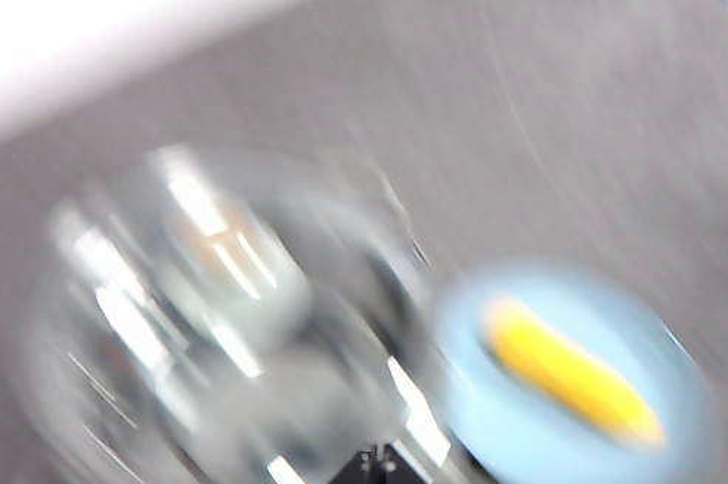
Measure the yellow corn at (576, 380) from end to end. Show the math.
Physical size ≈ 16.6 cm
Endpoints: (486, 316), (664, 443)
Size in pixels = √((664 - 486)² + (443 - 316)²) = 219 px
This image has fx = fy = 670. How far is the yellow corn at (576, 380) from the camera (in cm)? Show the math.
Distance from the camera = focal length × physical size / size in pixels = 670 × 16.6 / 219 = 50.8 cm
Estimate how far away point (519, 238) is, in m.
0.63
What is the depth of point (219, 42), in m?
0.81
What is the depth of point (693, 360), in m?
0.53
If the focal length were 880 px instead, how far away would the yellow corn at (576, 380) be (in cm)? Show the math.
Distance from the camera = focal length × physical size / size in pixels = 880 × 16.6 / 219 = 66.7 cm
